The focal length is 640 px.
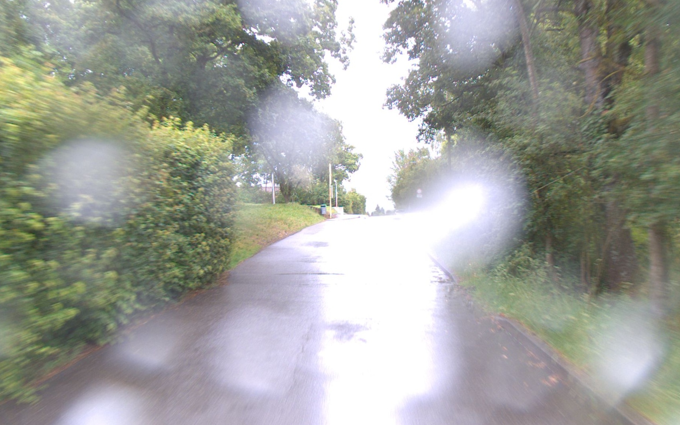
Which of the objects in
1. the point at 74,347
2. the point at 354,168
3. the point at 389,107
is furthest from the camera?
the point at 354,168

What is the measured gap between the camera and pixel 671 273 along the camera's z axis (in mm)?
9238

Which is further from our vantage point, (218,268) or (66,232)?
(218,268)

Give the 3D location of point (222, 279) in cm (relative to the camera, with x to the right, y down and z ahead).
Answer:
(-222, 120, 1226)

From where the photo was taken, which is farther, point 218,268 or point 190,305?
point 218,268

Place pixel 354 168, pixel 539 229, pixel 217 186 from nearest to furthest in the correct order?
1. pixel 539 229
2. pixel 217 186
3. pixel 354 168

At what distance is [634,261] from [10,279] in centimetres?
766

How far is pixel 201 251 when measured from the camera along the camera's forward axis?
10.6m

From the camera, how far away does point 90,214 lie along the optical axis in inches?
254

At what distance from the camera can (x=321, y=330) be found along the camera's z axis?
24.5ft

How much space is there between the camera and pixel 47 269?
5.28m

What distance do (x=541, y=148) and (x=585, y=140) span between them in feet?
2.33

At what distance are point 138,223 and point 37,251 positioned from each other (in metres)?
2.25

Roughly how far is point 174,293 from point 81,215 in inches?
149

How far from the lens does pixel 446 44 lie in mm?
14209

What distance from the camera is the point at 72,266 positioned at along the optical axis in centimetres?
615

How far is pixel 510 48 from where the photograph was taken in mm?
13615

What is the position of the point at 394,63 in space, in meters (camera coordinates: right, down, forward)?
(1.56, -4.08, 18.37)

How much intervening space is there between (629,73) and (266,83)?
1095 cm

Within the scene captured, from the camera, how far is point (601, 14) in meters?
6.72

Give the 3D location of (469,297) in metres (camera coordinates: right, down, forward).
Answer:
(2.08, 1.30, 10.32)

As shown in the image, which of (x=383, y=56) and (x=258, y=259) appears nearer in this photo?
(x=258, y=259)

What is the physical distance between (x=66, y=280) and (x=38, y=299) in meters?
0.51
